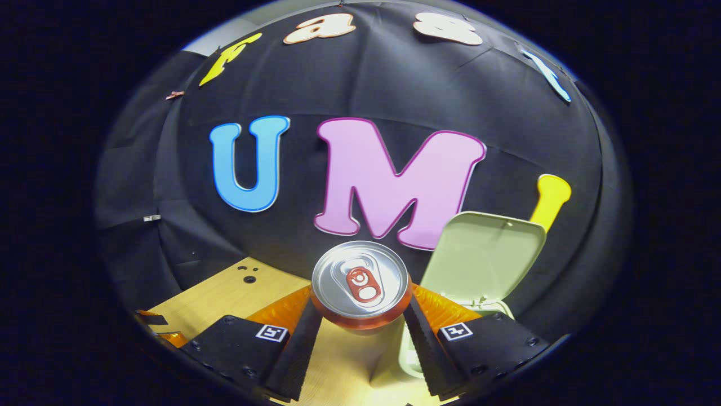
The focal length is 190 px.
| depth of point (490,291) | 22 cm |
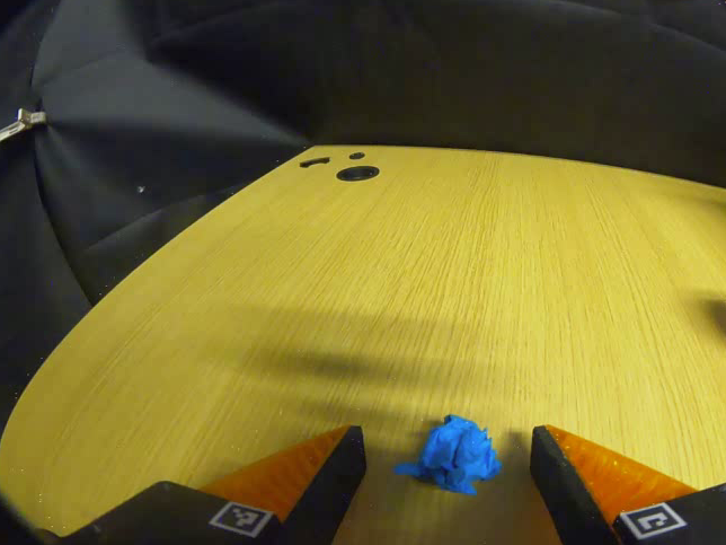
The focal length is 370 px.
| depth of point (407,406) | 17 cm |
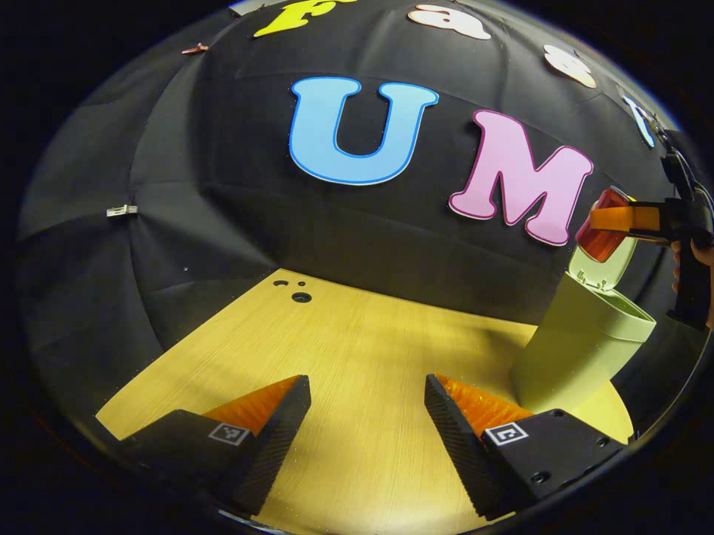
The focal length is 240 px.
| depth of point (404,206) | 54 cm |
